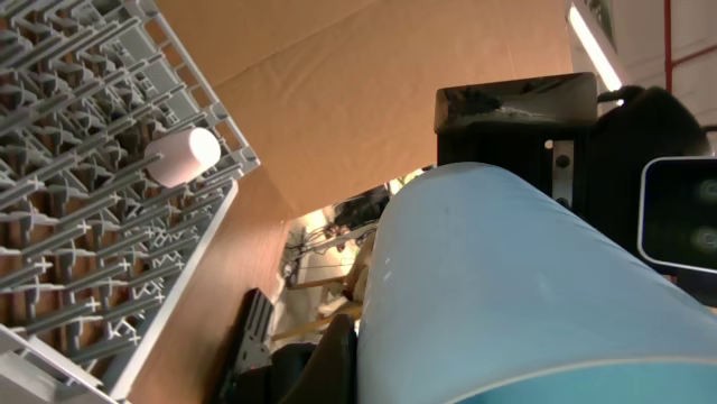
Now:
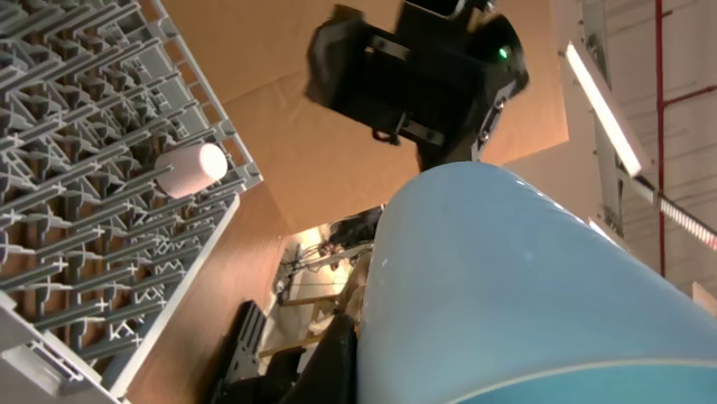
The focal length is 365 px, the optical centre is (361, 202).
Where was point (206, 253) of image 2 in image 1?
[206, 242]
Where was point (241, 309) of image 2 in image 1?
[246, 297]
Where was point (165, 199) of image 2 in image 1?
[158, 189]
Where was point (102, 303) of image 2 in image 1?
[93, 303]
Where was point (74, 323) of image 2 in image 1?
[69, 324]
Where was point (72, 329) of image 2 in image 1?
[68, 330]
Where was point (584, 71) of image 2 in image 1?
[587, 33]
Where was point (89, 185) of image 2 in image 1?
[74, 179]
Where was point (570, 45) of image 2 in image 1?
[573, 7]
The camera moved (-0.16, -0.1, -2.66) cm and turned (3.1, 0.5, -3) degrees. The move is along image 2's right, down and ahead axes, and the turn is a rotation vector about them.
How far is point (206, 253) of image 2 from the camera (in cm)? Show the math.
In image 1: (206, 242)
Lens distortion: small
Corrected for the turn = (206, 242) rotated by (-3.1, -0.5, 3) degrees = (199, 254)
Shift in x = 199 - 206 = -7 px, too small to triangulate
Depth by eye: about 59.6 cm
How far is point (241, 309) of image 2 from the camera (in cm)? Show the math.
In image 1: (246, 297)
Lens distortion: small
Corrected for the turn = (246, 297) rotated by (-3.1, -0.5, 3) degrees = (235, 312)
Shift in x = 235 - 241 = -6 px, too small to triangulate
Depth by eye: about 70.8 cm
